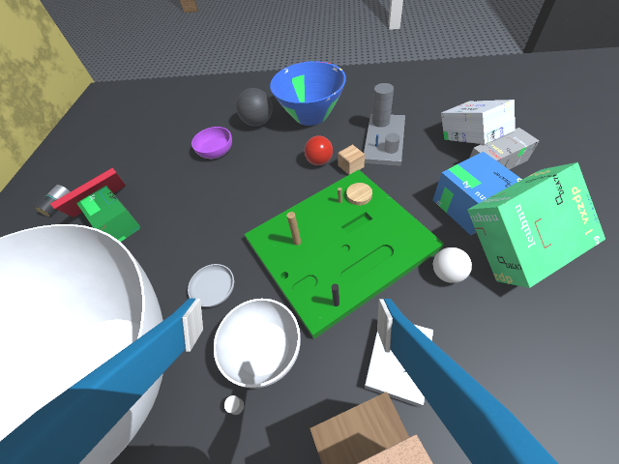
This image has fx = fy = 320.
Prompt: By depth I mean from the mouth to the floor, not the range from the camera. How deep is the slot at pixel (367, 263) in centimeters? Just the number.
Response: 0.4

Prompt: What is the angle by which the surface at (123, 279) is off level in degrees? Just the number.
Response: 68

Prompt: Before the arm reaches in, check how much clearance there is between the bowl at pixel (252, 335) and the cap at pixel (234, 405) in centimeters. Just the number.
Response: 1.3

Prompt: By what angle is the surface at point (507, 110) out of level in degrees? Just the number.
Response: 61

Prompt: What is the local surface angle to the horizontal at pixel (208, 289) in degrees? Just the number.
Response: 0

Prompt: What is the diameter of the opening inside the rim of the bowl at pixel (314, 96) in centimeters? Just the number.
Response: 12.8

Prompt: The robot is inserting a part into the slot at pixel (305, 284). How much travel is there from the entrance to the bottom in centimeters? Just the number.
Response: 0.4

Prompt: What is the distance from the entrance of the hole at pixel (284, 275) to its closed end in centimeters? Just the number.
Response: 1.0

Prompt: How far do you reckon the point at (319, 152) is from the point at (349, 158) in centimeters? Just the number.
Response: 4.8

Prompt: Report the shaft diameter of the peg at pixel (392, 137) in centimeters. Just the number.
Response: 2.2

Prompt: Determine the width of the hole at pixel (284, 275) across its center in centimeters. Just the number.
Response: 1.0

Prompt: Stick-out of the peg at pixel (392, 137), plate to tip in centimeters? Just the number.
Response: 2.3

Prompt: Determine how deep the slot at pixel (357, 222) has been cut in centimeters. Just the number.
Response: 0.8

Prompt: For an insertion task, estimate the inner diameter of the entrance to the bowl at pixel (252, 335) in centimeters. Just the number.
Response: 8.8

